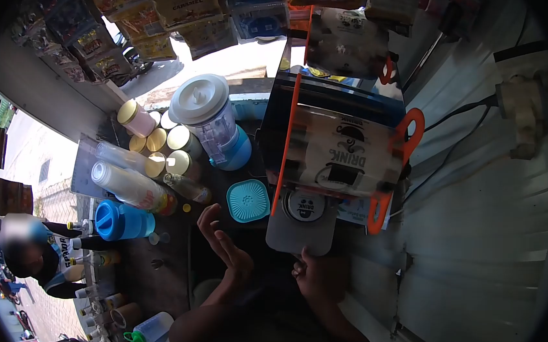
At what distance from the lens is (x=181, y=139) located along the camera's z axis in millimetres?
601

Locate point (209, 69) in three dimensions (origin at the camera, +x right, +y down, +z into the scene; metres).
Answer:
(-0.692, -1.100, 1.874)

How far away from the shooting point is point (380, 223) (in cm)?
21.3

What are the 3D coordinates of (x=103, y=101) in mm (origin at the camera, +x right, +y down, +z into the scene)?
(-637, -267, 507)

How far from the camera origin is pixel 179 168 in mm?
570

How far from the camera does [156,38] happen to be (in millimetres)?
259

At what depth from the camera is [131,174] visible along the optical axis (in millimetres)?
422

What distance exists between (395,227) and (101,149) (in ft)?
3.144

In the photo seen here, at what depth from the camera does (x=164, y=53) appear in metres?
0.308

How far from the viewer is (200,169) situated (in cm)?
67.7

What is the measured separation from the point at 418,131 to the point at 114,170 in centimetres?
56.1

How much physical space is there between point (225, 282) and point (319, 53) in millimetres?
439

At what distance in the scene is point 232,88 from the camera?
26.50 inches

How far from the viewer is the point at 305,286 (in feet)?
1.392

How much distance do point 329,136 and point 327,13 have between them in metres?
0.219

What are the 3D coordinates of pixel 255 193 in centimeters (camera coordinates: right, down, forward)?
(-6.2, 7.4, 66.6)
